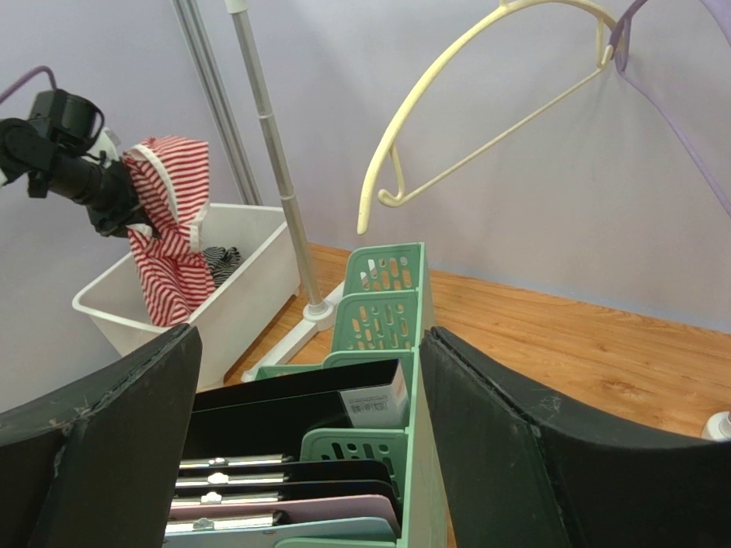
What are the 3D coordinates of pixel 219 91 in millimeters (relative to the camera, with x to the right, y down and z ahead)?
(-304, -379, 1010)

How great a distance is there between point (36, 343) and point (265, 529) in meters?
0.730

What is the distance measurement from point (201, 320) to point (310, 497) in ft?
1.546

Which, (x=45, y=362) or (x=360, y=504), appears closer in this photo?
(x=360, y=504)

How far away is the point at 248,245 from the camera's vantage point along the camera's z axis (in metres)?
0.997

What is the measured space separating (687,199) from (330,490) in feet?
1.999

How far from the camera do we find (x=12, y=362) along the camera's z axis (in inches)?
30.65

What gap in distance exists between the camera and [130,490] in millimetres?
90

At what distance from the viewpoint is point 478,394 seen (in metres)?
0.096

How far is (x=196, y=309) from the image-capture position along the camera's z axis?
75.1cm

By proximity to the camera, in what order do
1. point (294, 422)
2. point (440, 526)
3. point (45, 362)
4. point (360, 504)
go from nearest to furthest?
point (360, 504), point (294, 422), point (440, 526), point (45, 362)

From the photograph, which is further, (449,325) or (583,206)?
(449,325)

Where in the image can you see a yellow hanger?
(495,138)

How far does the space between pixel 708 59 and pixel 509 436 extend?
659mm

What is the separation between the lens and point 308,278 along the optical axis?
2.766 ft

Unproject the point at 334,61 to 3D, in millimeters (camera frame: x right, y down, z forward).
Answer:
(-54, -354, 832)

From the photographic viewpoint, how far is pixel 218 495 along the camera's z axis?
0.995 ft

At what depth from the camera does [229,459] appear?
32.3 cm
